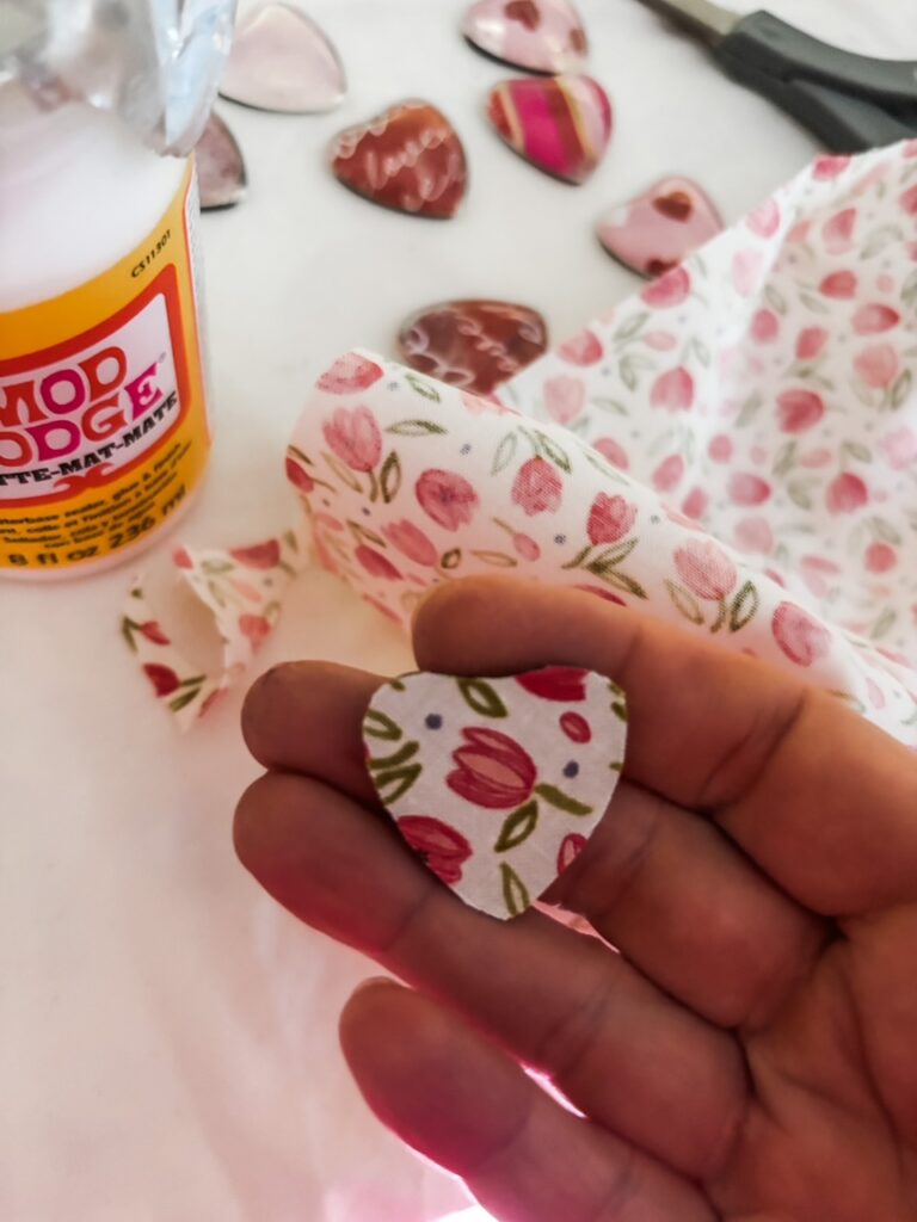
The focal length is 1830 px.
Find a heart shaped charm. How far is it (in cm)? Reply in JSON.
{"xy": [498, 773], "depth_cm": 22.9}
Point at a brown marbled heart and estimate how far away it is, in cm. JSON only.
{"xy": [472, 343], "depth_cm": 30.1}
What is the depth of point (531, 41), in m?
0.336
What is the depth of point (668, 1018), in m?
0.232
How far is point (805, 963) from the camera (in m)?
0.234
